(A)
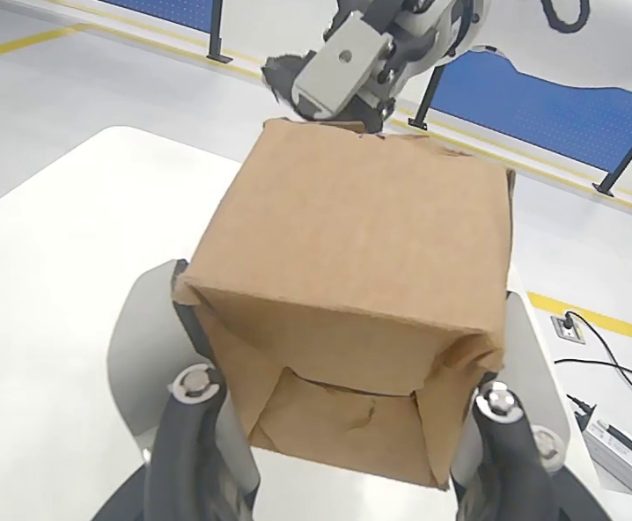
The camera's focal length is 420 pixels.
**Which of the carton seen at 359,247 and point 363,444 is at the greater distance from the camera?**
point 363,444

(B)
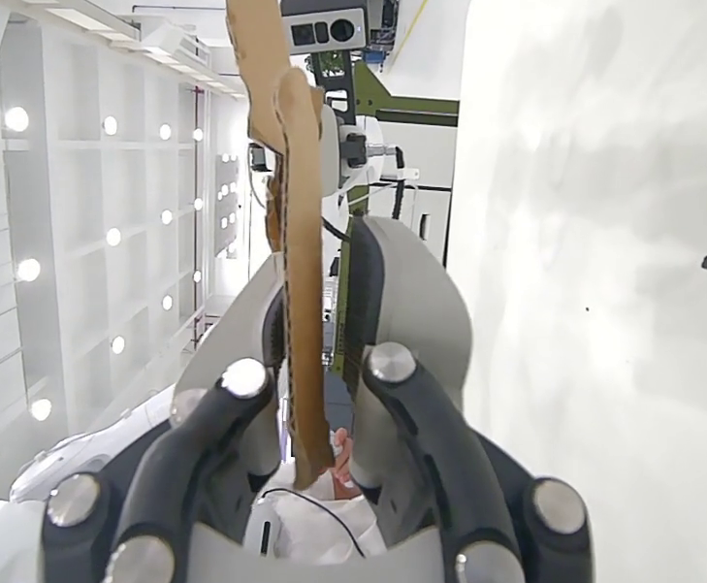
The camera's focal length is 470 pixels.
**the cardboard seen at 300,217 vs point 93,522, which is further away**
cardboard seen at 300,217

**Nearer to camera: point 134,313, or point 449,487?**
point 449,487

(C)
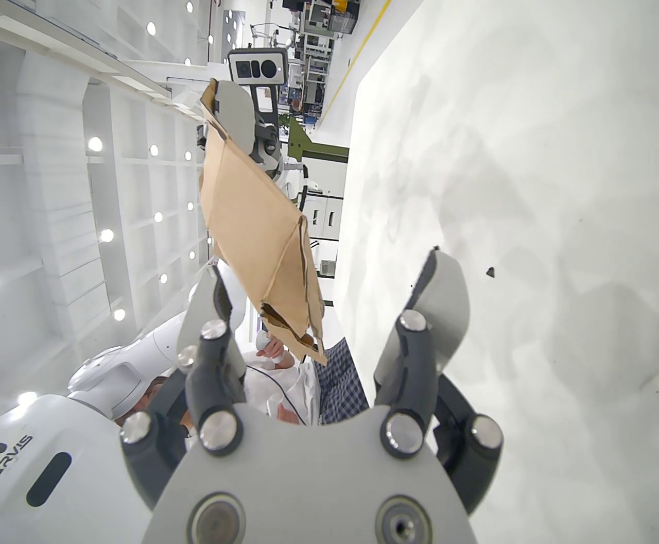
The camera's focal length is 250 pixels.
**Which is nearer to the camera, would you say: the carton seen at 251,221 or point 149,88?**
carton seen at 251,221

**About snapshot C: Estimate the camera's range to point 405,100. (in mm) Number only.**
324

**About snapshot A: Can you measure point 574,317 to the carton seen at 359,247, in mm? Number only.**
1899

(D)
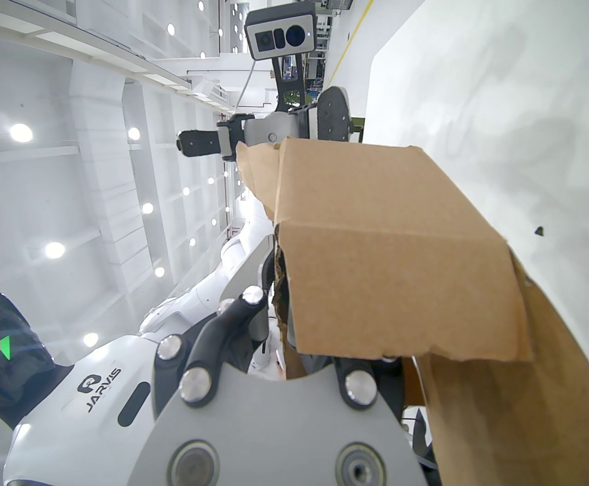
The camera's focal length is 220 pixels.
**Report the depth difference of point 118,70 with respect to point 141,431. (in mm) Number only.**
3134

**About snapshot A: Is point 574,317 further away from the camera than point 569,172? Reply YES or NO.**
NO

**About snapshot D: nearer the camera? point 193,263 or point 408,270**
point 408,270

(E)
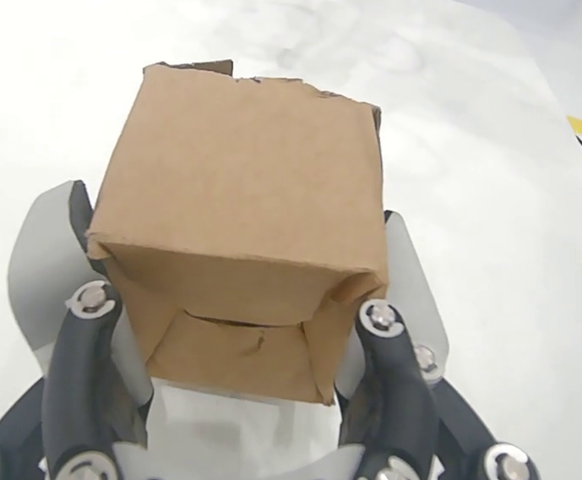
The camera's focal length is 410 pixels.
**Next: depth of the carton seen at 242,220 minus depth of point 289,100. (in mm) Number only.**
-23

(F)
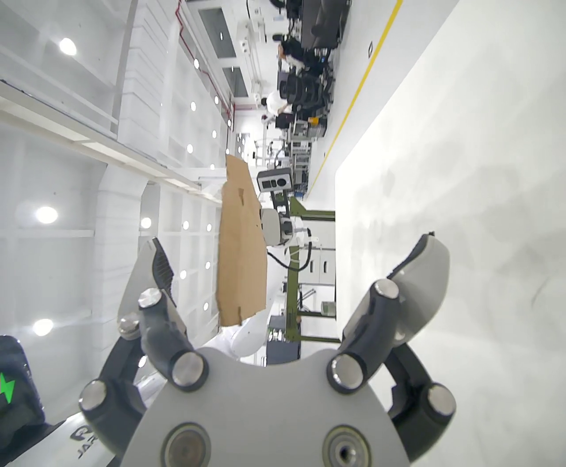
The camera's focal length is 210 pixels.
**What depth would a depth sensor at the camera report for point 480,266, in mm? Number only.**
185

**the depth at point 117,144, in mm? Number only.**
3491

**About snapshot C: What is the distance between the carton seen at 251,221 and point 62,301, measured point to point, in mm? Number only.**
5095

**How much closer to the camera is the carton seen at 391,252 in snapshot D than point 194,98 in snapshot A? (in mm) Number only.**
2314

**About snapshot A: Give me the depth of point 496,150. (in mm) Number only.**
3020

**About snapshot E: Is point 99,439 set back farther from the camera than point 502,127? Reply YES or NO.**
NO

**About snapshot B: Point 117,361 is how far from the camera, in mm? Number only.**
5816

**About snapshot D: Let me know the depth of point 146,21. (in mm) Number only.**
3703

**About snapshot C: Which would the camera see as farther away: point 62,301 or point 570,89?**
point 62,301

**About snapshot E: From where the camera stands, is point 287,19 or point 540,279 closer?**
point 540,279

